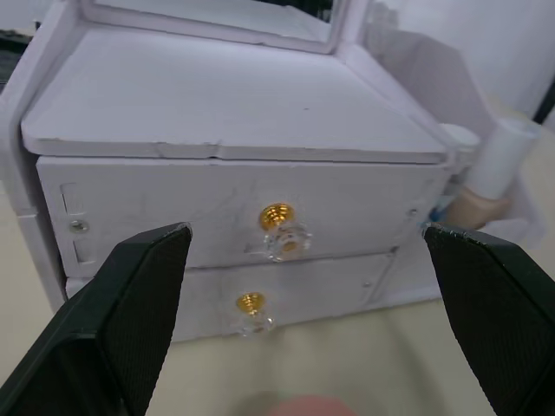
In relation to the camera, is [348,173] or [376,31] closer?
[348,173]

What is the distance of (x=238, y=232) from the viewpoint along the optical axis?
13.4 cm

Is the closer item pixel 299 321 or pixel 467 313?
pixel 467 313

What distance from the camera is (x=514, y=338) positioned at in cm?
6.4

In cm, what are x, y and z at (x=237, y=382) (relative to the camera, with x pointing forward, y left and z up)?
(16.5, 1.9, -8.8)

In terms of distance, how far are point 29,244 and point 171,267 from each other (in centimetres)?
6.2

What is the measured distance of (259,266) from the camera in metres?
0.150

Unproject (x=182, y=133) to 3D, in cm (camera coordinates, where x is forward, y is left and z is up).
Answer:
(11.3, 3.1, 2.3)

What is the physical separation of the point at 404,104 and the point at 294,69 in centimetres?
6.6

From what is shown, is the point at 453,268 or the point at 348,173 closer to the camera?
the point at 453,268

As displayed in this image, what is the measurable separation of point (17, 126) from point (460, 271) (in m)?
0.127

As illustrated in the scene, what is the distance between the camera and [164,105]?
129 mm

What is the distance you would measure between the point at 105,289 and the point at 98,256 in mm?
70

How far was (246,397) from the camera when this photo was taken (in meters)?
0.160

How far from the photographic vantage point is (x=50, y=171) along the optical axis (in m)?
0.100

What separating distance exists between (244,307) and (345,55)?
0.574 feet

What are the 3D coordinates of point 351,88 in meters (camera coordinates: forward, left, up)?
(0.193, -0.043, 0.066)

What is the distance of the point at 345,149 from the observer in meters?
0.128

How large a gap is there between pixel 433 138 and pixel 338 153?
58mm

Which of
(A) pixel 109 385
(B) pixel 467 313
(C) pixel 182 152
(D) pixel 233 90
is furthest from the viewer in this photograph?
(D) pixel 233 90

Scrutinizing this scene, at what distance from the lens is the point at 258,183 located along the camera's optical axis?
0.406 ft

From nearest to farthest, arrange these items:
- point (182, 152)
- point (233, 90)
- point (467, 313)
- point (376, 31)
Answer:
point (467, 313), point (182, 152), point (233, 90), point (376, 31)

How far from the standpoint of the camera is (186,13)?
21.5 centimetres
